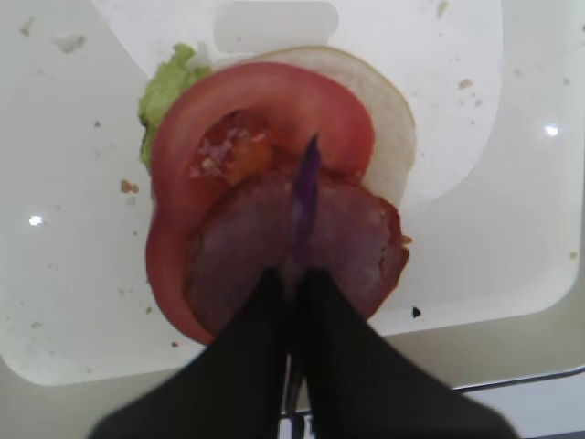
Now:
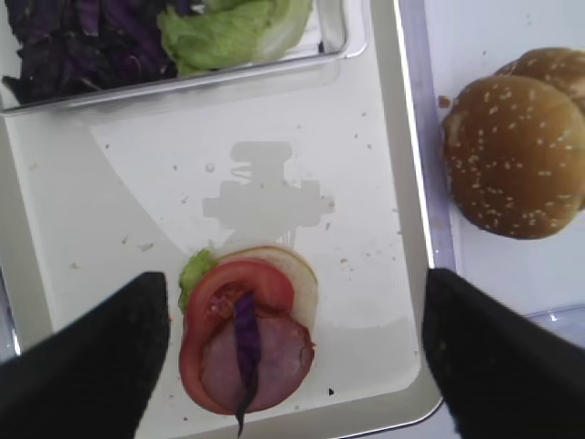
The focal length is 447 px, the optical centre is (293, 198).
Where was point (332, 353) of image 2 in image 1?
[423, 253]
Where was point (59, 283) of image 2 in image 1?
out of view
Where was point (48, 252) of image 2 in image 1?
out of view
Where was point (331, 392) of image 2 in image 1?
[416, 314]
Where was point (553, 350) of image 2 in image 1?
on the gripper
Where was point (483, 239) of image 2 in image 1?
out of view
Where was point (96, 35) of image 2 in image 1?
out of view
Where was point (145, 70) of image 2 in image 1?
out of view
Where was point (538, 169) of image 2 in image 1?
out of view
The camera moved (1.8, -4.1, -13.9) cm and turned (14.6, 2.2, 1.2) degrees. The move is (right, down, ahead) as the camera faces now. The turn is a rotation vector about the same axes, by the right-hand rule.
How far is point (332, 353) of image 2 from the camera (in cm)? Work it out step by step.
In image 1: (423, 253)
Lens distortion: small
Corrected for the turn = (423, 253) rotated by (-14.6, -2.2, -1.2) degrees = (415, 371)
Parallax in x = 415 − 332 = 83 px
Pixels from centre = 415 − 293 = 122 px
Depth = (focal length × move right − pixels from centre × move ahead) / parallax = (447 × 1.8 − 122 × (-13.9)) / 83 = (804.6 − (-1695.8)) / 83 = 2500.4 / 83 = 30.1 cm
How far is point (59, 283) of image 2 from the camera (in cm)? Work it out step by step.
In image 1: out of view, so can't triangulate
Depth ≈ 28.8 cm
